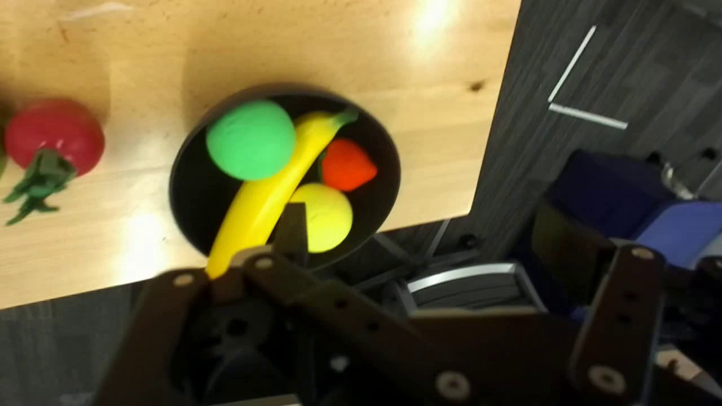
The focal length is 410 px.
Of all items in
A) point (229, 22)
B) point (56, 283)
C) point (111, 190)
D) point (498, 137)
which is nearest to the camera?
point (229, 22)

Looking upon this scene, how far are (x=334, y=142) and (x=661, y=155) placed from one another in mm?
2163

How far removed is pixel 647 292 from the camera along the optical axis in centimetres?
9.0

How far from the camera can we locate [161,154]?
0.33 metres

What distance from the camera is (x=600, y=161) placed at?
1.72m

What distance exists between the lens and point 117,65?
0.28m

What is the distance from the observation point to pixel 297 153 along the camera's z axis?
1.055 ft

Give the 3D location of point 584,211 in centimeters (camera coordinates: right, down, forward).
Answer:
(92.1, 2.7, 171.8)

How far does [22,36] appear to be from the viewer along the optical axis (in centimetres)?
25.4

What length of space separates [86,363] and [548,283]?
1.96 metres

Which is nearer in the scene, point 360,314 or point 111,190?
point 360,314

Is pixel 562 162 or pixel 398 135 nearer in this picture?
pixel 398 135

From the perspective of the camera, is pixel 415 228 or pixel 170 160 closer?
pixel 170 160

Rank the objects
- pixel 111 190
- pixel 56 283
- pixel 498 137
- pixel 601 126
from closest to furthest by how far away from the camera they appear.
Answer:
pixel 111 190
pixel 56 283
pixel 498 137
pixel 601 126

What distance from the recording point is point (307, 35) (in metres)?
0.30

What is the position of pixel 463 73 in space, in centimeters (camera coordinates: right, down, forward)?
(8.9, -11.6, 36.3)

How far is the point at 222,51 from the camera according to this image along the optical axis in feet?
0.96

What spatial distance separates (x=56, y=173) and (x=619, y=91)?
1.89m

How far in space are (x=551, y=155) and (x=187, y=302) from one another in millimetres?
1856

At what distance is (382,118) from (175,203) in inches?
7.28

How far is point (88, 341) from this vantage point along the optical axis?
1.60 m

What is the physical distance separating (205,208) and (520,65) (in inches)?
53.40

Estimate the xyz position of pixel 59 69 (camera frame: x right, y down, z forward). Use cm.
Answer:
(-19.8, -8.9, 27.1)
